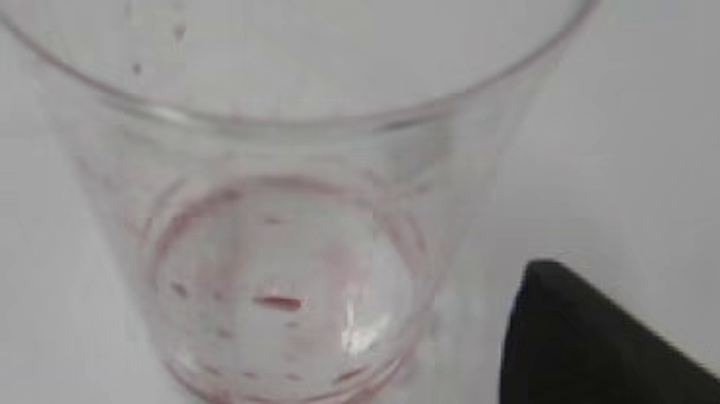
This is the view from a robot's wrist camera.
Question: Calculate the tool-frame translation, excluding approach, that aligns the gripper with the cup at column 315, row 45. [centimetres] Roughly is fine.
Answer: right by 2 cm; up by 1 cm

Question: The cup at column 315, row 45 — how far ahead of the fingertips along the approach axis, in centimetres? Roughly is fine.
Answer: 10 cm

